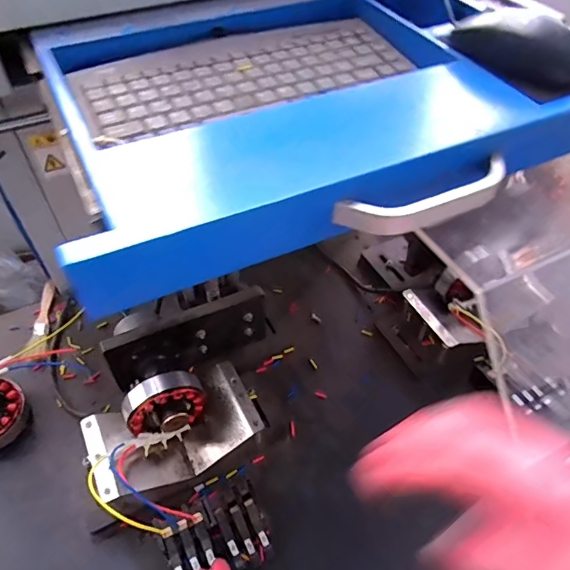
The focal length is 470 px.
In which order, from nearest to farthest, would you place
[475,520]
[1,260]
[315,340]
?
1. [475,520]
2. [315,340]
3. [1,260]

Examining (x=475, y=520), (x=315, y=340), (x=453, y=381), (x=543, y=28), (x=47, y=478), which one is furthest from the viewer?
(x=315, y=340)

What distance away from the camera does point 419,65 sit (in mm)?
464

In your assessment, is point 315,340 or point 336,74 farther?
point 315,340

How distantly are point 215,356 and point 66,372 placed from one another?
197 mm

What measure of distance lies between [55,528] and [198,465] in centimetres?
16.7

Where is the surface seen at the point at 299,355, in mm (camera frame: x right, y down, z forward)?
(20, 99, 649)

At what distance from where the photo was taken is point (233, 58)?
44.3 centimetres

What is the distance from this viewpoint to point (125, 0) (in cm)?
44.4

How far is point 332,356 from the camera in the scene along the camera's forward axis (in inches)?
25.70

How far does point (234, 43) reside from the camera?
1.526ft

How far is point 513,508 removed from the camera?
21.3cm

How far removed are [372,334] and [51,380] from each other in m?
0.440

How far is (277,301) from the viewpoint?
699 mm

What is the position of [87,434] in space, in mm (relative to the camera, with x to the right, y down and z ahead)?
(-215, 163, 497)

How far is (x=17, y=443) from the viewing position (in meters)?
0.558

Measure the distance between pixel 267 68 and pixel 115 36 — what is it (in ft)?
0.484

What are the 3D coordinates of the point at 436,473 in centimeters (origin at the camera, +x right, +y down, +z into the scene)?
(7.4, 9.2, 22.5)

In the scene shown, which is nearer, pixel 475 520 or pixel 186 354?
pixel 475 520

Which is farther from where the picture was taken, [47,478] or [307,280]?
[307,280]

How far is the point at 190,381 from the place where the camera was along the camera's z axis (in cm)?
51.0

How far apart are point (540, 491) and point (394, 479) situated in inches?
2.69

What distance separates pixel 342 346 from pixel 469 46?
1.265 ft
